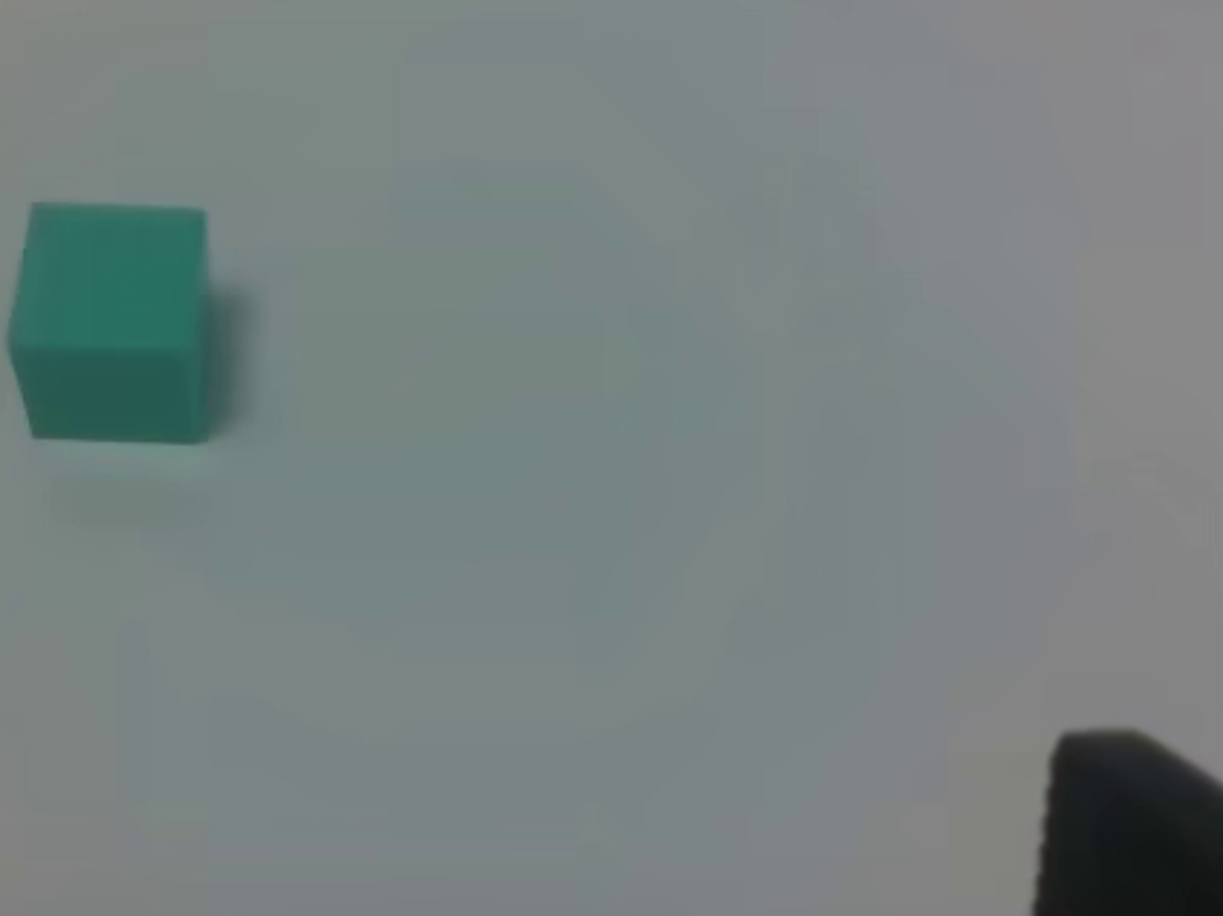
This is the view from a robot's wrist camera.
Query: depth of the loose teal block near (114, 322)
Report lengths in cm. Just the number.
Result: 37.7
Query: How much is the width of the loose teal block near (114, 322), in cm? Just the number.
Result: 4.2
